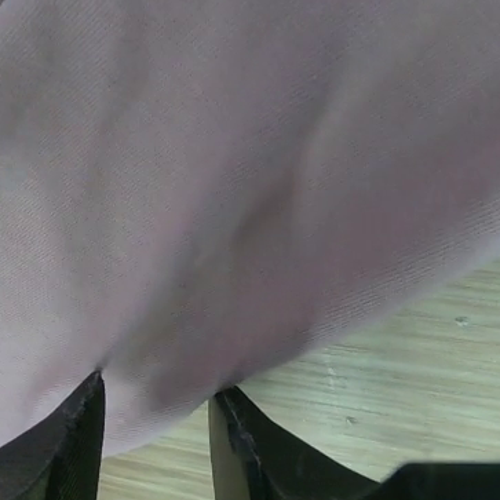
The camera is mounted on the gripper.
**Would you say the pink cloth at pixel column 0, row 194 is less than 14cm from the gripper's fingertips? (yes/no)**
Yes.

